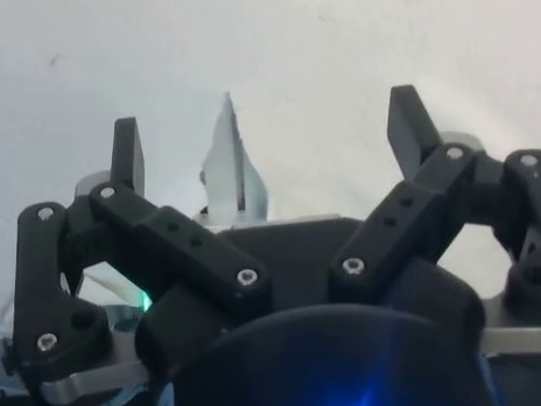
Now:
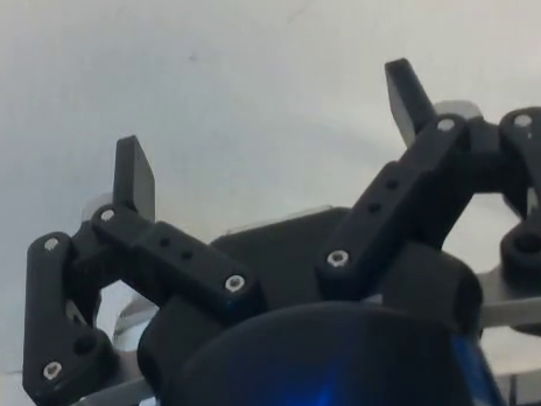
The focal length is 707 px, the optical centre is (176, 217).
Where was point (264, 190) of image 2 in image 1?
[332, 138]
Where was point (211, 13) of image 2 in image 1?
out of view
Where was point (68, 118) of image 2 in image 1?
[201, 47]
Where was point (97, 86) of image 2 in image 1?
[235, 24]
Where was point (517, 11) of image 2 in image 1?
out of view
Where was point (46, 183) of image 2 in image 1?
[159, 100]
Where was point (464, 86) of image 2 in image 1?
[511, 80]
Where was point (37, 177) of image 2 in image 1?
[155, 94]
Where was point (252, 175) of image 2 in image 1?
[328, 124]
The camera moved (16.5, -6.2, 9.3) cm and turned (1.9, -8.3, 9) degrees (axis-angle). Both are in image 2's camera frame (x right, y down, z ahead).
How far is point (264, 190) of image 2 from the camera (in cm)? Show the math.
In image 1: (332, 138)
Lens distortion: small
Without the rotation = (332, 138) rotated by (-1.9, 8.3, -9) degrees = (429, 126)
Disparity in x = 429 - 264 = 165 px
Pixels from centre = 429 - 176 = 253 px
Depth = (focal length · move right - pixels from centre · move ahead) / disparity = (707 · 16.5 - 253 · 9.3) / 165 = (11665.5 - 2352.9) / 165 = 9312.6 / 165 = 56.4 cm
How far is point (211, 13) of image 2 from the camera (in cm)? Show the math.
In image 1: out of view, so can't triangulate
Estimated depth ≈ 45.5 cm
